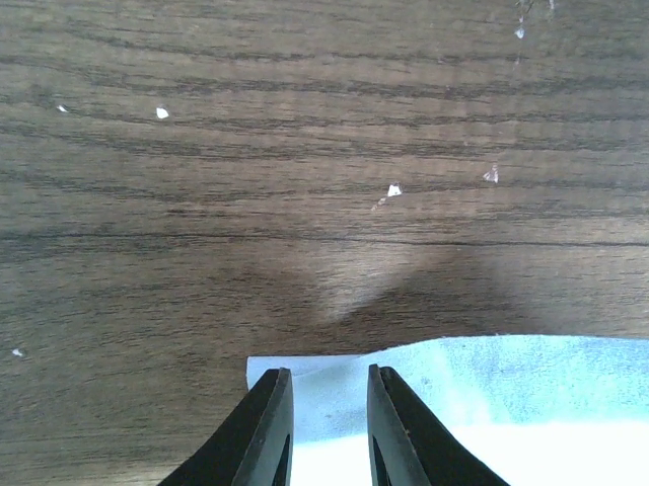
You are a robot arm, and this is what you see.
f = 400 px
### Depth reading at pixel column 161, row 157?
10.7 centimeters

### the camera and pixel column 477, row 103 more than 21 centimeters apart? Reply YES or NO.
NO

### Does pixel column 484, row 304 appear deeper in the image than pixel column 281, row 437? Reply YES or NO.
YES

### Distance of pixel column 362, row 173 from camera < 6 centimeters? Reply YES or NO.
NO

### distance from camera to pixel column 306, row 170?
11.5 centimeters

